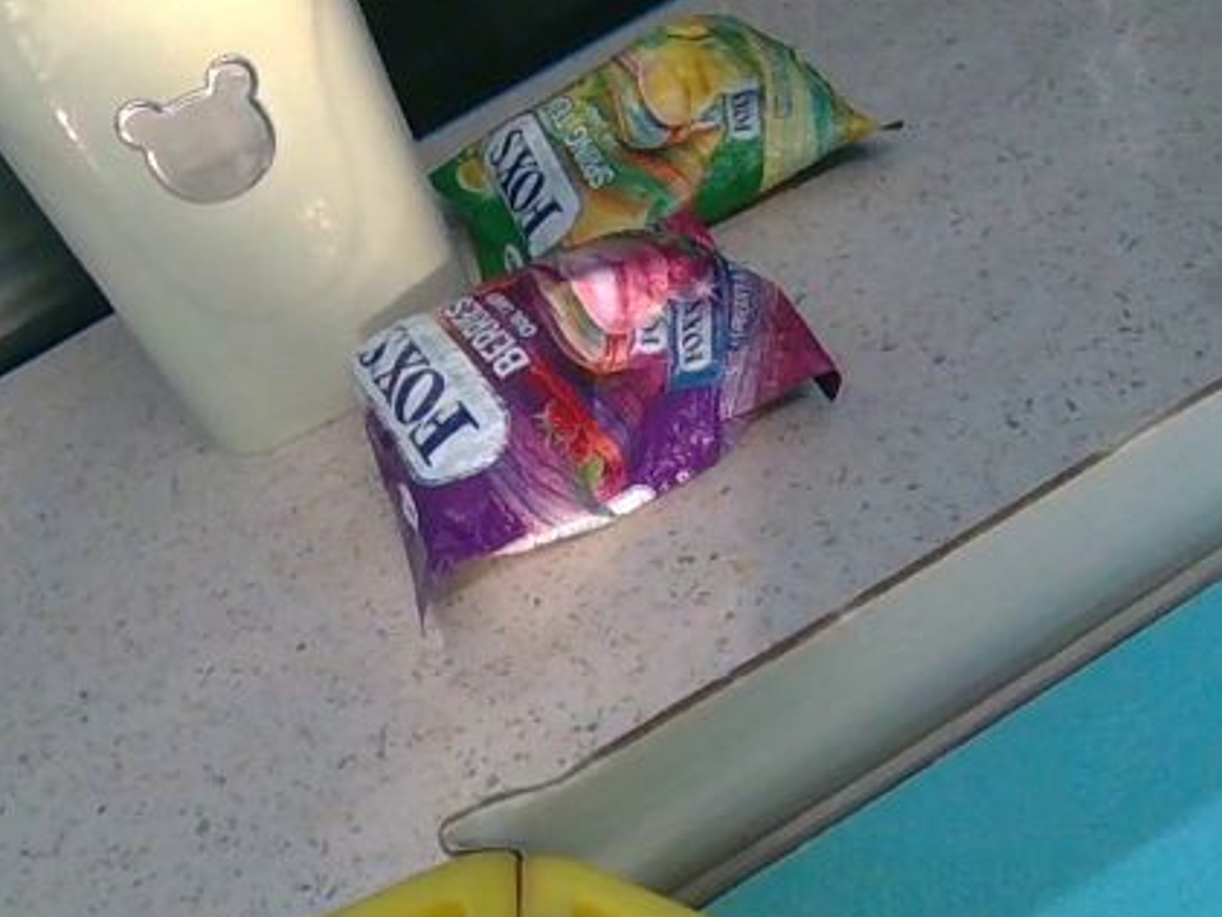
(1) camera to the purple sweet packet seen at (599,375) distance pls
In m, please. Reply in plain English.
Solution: The distance from the camera to the purple sweet packet seen at (599,375) is 0.348 m.
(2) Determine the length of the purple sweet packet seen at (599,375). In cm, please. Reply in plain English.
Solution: The overall length of the purple sweet packet seen at (599,375) works out to 13.4 cm.
